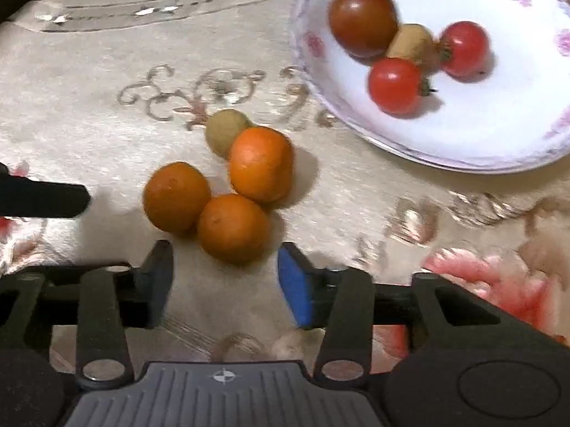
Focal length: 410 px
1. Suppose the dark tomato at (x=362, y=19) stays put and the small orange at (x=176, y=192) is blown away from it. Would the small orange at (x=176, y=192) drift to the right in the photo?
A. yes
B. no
B
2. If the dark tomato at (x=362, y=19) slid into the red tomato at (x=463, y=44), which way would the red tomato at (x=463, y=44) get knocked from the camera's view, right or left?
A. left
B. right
B
